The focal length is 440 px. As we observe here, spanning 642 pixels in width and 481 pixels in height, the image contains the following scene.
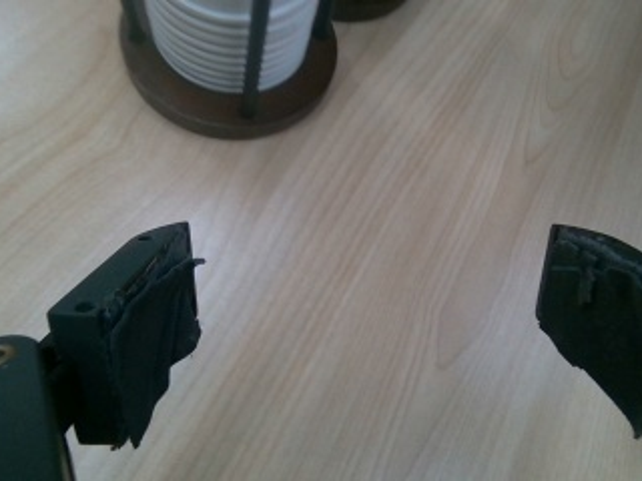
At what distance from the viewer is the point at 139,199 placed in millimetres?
191

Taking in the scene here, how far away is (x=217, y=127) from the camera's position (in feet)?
0.653

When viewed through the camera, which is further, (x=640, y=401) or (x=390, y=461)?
(x=390, y=461)

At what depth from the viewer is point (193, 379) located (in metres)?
0.171

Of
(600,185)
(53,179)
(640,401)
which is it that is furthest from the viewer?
(600,185)

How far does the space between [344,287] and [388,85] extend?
11.9 centimetres

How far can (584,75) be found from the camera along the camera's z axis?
0.906 feet

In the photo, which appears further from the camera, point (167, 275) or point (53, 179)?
point (53, 179)

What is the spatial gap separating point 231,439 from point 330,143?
0.467 feet

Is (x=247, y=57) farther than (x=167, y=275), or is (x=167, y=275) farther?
(x=247, y=57)

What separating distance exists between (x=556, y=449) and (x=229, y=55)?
223mm

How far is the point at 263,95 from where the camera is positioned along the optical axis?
8.15 inches

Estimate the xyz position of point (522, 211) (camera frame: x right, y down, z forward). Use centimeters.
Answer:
(10.7, -1.6, 23.1)

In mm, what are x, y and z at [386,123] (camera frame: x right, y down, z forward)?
(35, -63, 231)

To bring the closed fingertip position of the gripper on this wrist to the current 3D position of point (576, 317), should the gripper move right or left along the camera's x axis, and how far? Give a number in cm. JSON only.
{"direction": "right", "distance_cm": 3.8}

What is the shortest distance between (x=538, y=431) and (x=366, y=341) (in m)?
0.088

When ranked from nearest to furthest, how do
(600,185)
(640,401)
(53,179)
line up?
1. (640,401)
2. (53,179)
3. (600,185)

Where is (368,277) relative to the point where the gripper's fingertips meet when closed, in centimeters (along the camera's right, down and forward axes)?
(1.1, 1.1, 8.8)

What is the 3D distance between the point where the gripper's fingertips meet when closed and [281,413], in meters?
0.091

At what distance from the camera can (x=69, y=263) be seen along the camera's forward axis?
17.6 cm

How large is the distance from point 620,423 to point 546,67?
0.207 m

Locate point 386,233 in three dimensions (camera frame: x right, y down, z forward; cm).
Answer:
(3.1, -0.3, 20.9)

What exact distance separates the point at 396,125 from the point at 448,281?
0.087 metres

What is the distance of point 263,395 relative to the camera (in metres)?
0.174

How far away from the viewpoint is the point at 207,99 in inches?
7.89

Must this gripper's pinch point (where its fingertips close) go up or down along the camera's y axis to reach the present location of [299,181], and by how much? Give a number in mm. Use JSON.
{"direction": "up", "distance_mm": 35}

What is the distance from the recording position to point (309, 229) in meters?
0.202
